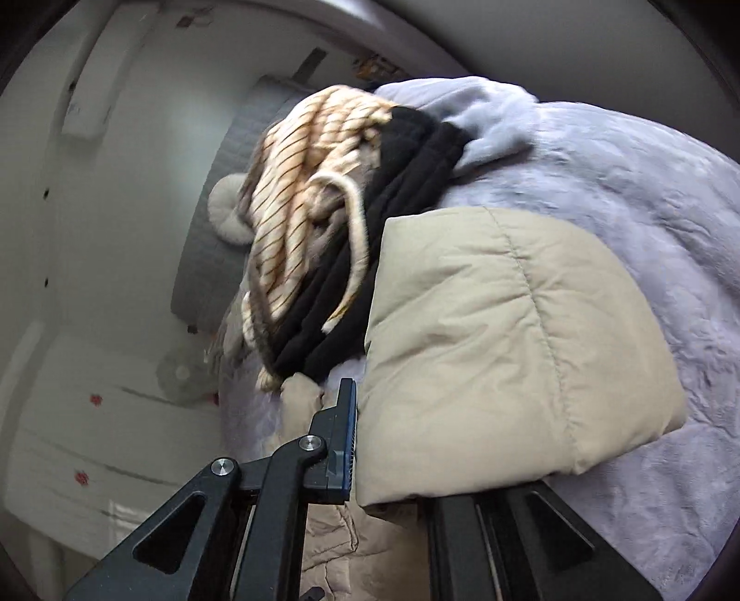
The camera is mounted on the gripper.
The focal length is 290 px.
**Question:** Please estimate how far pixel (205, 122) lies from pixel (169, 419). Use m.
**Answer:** 2.05

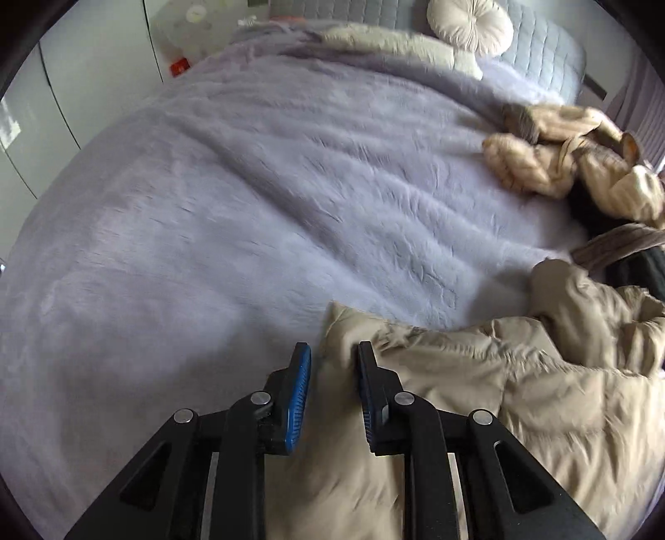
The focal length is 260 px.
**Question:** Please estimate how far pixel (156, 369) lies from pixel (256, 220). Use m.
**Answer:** 0.17

